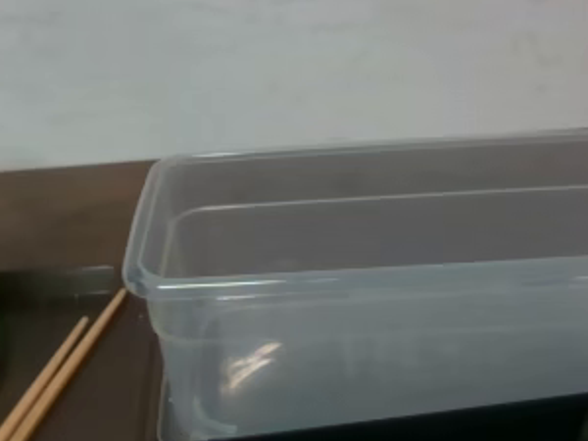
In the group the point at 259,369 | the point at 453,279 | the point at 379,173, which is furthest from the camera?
the point at 379,173

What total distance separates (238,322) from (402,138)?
39.3 centimetres

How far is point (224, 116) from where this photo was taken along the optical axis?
587 mm

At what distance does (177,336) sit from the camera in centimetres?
26.7

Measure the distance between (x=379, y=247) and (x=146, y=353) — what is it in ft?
0.486

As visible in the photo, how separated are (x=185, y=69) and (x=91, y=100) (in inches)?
3.58

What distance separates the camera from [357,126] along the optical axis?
604mm

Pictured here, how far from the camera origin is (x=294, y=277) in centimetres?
25.2

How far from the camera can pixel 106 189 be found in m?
0.548

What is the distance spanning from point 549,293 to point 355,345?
81 mm

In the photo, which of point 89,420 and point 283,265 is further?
point 283,265

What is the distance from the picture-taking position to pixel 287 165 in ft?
1.132

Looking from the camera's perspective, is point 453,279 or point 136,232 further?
point 136,232

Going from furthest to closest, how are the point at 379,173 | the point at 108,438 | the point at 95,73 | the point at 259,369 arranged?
the point at 95,73 → the point at 379,173 → the point at 108,438 → the point at 259,369

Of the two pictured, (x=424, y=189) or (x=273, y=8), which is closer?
(x=424, y=189)

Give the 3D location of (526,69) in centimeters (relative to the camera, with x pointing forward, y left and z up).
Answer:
(59.4, -20.9, 13.6)

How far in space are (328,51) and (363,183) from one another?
0.811 feet

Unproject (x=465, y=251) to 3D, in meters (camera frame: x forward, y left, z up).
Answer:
(0.381, -0.100, -0.019)

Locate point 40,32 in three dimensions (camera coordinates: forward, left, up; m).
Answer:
(0.533, 0.218, 0.161)

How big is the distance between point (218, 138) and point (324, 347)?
360mm

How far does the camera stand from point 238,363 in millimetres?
278

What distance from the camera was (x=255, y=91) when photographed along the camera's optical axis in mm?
579

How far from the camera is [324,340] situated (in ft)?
0.885
